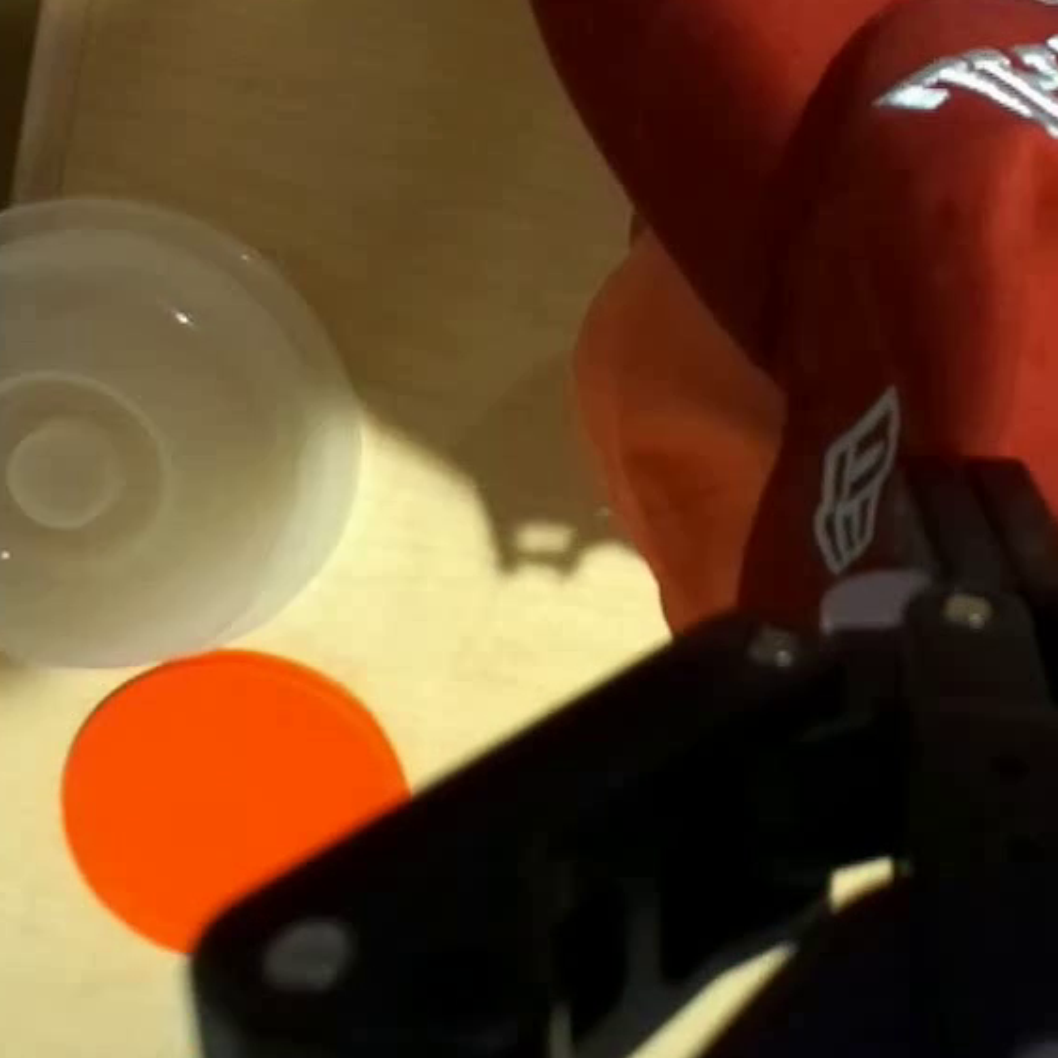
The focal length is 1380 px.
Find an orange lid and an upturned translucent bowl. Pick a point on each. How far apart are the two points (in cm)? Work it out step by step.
Orange lid: at (230, 793), depth ~ 61.3 cm
Upturned translucent bowl: at (102, 433), depth ~ 52.4 cm
Gap in the image plane ~ 16.3 cm
Depth gap = 61.3 - 52.4 = 8.9 cm
Distance = sqrt(gap in the image plane**2 + depth gap**2) = sqrt(16.3**2 + 8.9**2) = 18.6 cm
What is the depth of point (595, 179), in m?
0.568
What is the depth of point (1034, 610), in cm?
13.2
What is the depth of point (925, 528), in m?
0.148
